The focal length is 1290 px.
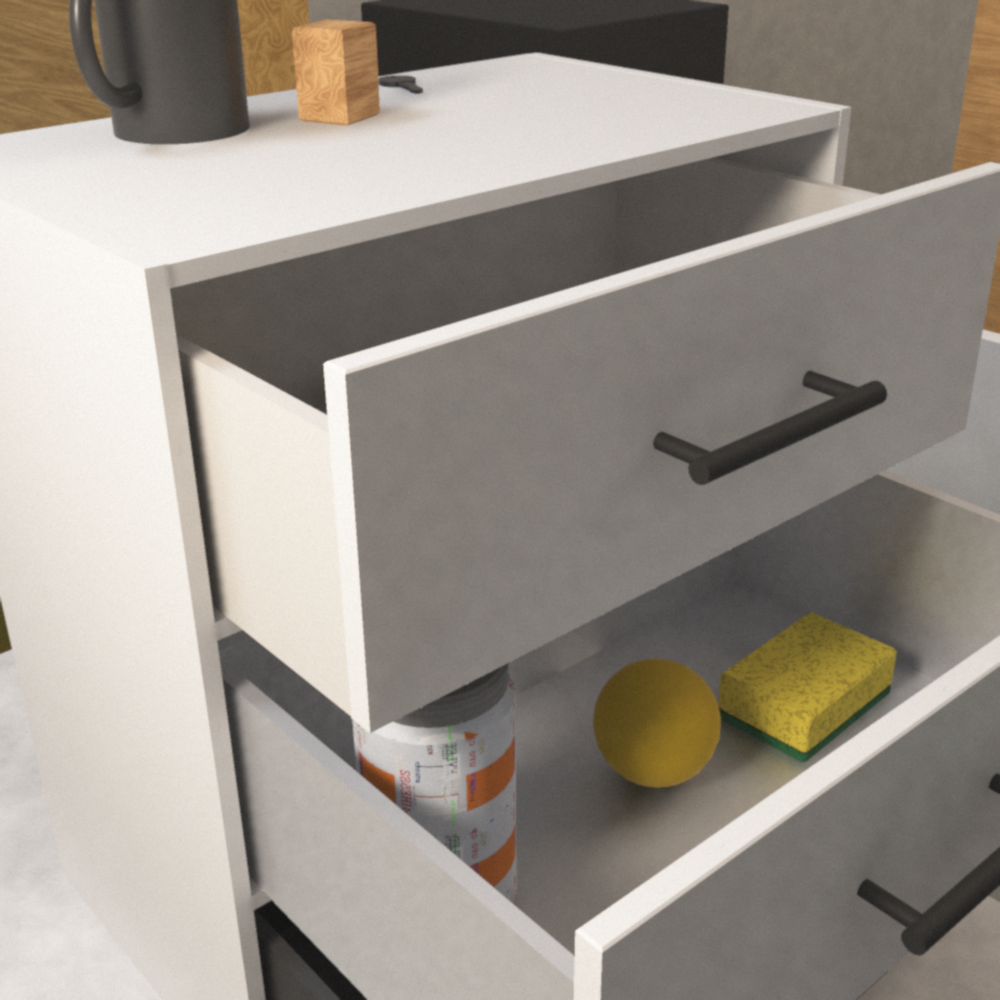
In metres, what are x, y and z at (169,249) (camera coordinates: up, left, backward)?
(0.096, 0.126, -0.493)

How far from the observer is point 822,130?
27.84 inches

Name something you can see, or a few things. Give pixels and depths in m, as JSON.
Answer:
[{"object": "ball", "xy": [656, 722], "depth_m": 0.648}, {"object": "block", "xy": [336, 71], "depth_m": 0.675}]

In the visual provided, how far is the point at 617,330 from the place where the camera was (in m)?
0.491

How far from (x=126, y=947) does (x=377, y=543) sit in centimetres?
47.8

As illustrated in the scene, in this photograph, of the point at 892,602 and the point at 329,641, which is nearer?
the point at 329,641

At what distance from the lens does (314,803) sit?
54.5 cm

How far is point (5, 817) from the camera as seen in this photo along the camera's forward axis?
3.012 ft

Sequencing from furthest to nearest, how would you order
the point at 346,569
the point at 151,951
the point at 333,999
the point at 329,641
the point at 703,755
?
the point at 151,951 > the point at 703,755 > the point at 333,999 > the point at 329,641 > the point at 346,569

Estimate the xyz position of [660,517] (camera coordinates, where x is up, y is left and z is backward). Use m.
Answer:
(-0.007, -0.068, -0.551)

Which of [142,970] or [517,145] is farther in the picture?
[142,970]

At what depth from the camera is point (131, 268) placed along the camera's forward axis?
0.478 meters

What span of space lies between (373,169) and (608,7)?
8.981ft

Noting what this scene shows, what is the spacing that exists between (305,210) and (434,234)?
22.1 centimetres

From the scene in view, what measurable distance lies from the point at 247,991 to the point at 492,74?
21.94 inches

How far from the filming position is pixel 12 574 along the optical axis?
0.731 metres

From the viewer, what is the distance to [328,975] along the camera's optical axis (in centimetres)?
77.5

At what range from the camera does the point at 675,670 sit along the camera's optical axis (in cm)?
66.6
